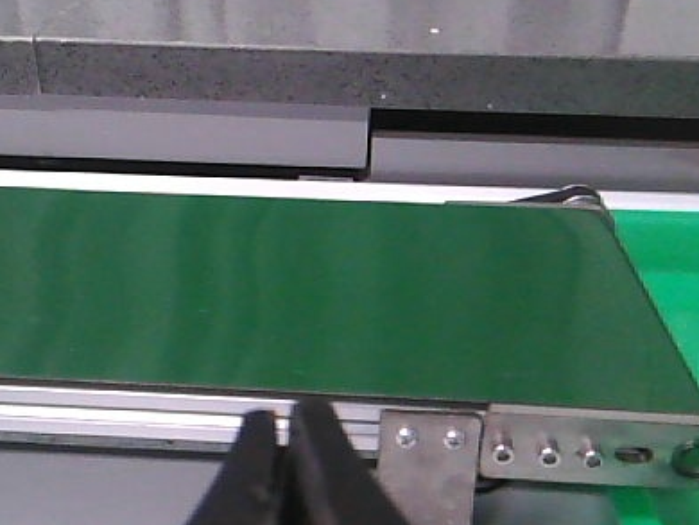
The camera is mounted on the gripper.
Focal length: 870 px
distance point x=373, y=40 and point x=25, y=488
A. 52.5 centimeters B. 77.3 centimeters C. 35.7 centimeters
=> C
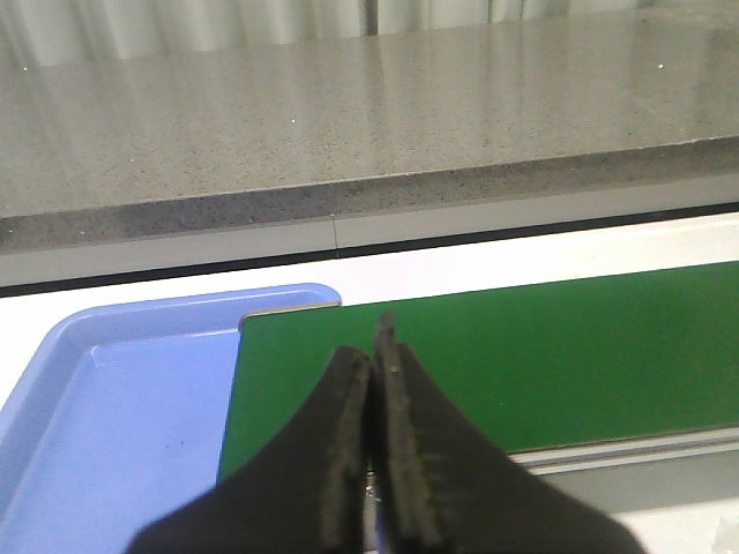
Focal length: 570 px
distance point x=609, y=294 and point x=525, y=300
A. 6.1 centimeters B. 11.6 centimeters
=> A
